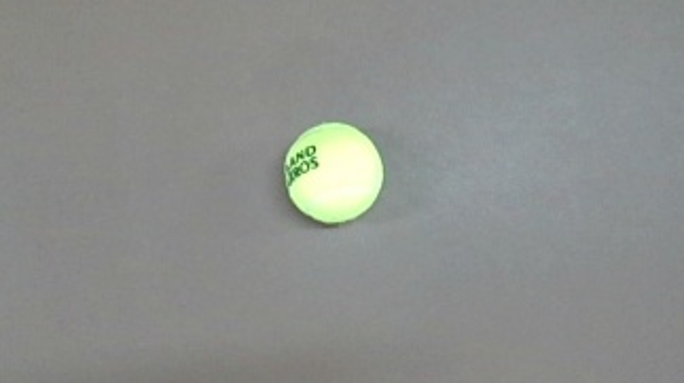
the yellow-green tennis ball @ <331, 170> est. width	6.7 centimeters
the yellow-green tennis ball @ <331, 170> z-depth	53.6 centimeters
